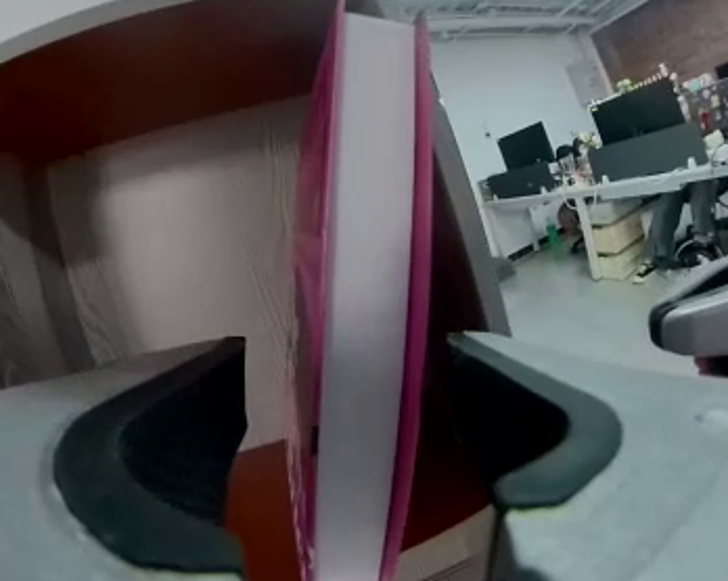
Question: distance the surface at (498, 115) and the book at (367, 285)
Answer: Approximately 3.85 m.

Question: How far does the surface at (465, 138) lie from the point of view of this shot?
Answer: Somewhere near 2.98 m.

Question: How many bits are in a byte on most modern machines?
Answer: 8 bits

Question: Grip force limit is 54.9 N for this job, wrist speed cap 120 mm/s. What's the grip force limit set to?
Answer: 54.9 N

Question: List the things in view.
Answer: Pink book, gripper jaws, wood-grain shelf or box, desks, monitors, drawers, a person's legs

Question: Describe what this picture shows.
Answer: A gripper's two jaws are on either side of an upright pink-covered book in front of a wood-grain and reddish-brown shelf or box, with office desks and monitors in the background.

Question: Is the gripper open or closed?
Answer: Open, jaws apart around the book

